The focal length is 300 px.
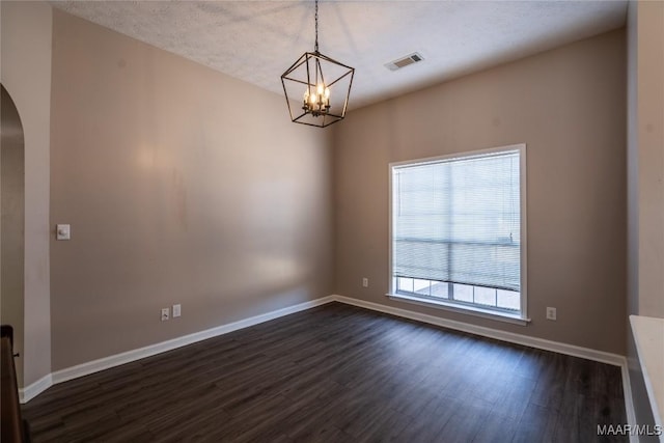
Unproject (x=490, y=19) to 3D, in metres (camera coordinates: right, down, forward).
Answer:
(1.37, -1.75, 2.62)

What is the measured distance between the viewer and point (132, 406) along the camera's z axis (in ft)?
7.20

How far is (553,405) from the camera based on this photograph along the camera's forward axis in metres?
2.19

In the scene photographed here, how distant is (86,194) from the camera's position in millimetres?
2619

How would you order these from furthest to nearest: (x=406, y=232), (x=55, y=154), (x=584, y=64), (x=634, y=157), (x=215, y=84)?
(x=406, y=232)
(x=215, y=84)
(x=584, y=64)
(x=55, y=154)
(x=634, y=157)

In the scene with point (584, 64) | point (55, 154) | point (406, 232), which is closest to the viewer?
point (55, 154)

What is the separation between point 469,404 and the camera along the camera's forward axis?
2.21 metres

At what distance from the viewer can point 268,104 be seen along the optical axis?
4.05 m

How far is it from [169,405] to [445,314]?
3.08m

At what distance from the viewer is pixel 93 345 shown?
2668 millimetres

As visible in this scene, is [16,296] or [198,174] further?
[198,174]

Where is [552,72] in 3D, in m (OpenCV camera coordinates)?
(2.23, -1.51, 3.07)

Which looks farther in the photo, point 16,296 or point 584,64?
point 584,64

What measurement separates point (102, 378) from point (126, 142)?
2089mm

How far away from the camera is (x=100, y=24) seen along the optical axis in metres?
2.68

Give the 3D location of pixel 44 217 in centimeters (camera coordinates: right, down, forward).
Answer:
(-228, -3, 240)

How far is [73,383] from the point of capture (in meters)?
2.47

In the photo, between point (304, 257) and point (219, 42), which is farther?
point (304, 257)

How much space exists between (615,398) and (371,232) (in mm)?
3011

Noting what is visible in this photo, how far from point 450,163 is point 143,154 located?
3.45 meters

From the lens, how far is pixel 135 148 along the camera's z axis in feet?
9.55

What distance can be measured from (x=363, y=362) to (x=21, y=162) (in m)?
3.23

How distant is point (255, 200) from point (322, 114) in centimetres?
202
